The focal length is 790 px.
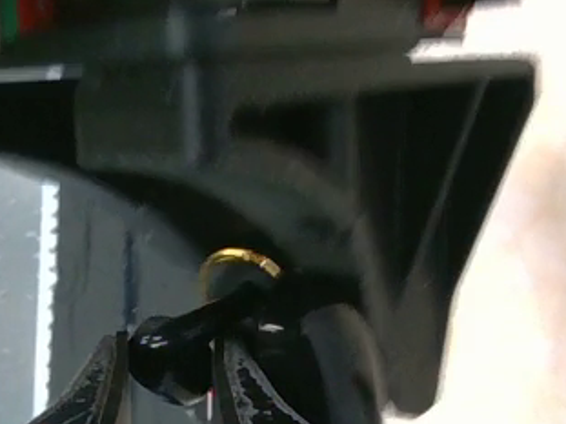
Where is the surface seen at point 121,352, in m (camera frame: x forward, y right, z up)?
(0.125, -0.026, -0.023)

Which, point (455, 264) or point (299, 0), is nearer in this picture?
point (299, 0)

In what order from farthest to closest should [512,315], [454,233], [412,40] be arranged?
[512,315], [454,233], [412,40]

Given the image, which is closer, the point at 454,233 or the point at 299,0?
the point at 299,0

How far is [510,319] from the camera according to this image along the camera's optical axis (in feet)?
1.036

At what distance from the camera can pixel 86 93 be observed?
94mm

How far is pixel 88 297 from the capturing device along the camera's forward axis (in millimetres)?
419

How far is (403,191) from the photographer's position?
151mm

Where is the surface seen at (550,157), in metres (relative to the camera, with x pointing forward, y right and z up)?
(0.319, 0.103, 0.021)

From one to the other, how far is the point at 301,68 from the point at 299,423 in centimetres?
4.4

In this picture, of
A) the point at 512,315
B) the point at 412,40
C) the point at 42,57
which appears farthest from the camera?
the point at 512,315

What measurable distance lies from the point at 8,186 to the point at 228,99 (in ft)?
1.358

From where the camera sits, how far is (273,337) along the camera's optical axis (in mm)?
136

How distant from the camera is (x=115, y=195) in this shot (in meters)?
0.141

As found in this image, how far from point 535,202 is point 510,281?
0.032m

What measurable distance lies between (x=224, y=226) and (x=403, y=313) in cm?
4.0

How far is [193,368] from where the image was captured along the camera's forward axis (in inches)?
5.16

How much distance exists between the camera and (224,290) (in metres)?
0.149

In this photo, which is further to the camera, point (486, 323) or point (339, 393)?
point (486, 323)

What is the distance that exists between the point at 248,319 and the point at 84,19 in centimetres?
6.5

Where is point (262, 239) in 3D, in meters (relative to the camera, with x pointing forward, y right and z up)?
(0.160, -0.004, -0.006)

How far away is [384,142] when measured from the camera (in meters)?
0.143

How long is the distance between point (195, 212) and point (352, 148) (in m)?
0.047
